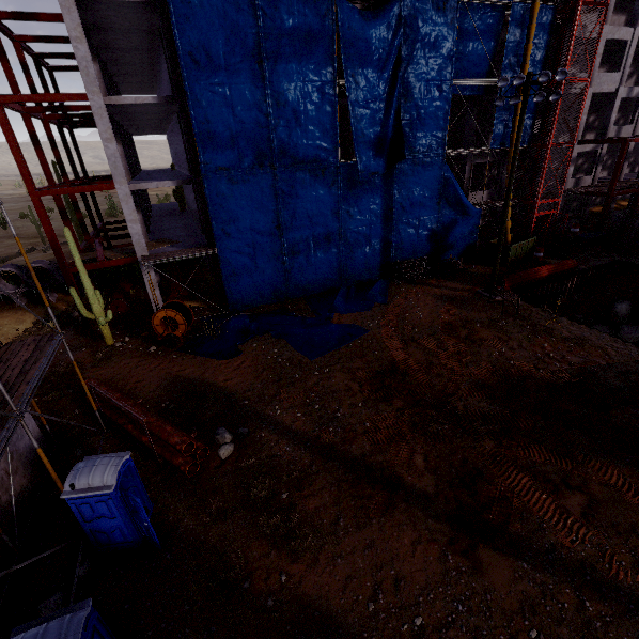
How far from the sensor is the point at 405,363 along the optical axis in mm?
15460

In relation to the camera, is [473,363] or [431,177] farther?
[431,177]

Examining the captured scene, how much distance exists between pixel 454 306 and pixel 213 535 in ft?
55.6

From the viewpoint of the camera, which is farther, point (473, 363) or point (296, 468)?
point (473, 363)

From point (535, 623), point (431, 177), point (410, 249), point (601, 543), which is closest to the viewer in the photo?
point (535, 623)

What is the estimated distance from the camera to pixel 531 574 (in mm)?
7783

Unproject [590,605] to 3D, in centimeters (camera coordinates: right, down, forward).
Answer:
(569, 601, 722)

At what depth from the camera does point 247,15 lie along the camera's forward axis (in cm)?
1603

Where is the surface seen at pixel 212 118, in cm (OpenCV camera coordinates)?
(-536, -1005, 1705)

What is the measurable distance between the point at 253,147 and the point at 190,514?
17.1 metres

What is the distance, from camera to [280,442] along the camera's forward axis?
11700 mm

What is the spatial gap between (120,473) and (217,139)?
52.3 feet

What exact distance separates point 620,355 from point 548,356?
116 inches

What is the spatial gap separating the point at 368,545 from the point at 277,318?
1335 cm

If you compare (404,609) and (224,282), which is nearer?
(404,609)

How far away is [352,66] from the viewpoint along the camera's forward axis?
60.7 feet

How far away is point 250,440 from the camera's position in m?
11.9

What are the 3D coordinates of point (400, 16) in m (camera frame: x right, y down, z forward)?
(4.36, -16.37, 18.58)

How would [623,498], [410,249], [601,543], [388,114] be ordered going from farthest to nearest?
[410,249]
[388,114]
[623,498]
[601,543]

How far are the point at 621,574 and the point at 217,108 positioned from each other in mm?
22074

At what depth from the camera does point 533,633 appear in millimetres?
6835

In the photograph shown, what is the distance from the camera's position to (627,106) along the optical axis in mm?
36570

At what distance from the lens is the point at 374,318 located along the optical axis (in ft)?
64.1
